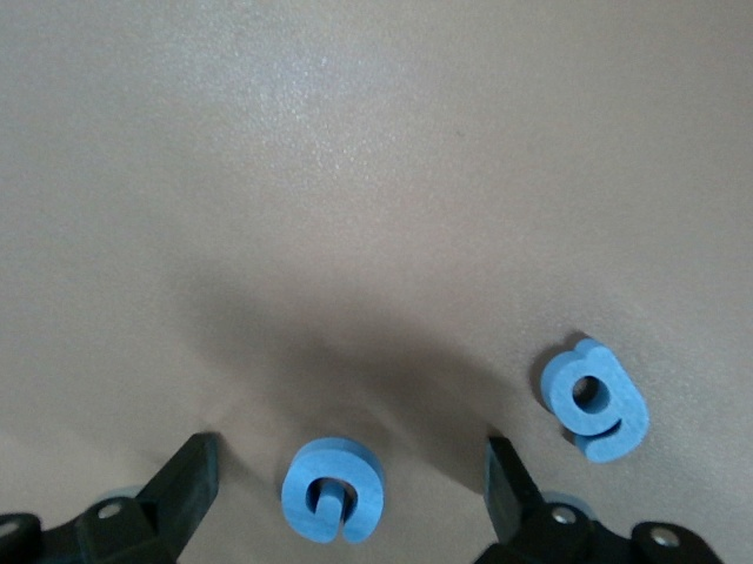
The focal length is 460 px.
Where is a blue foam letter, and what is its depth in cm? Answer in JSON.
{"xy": [314, 504], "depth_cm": 14.4}
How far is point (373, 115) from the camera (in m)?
0.133
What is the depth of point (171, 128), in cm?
13.5
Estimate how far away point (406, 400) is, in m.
0.143
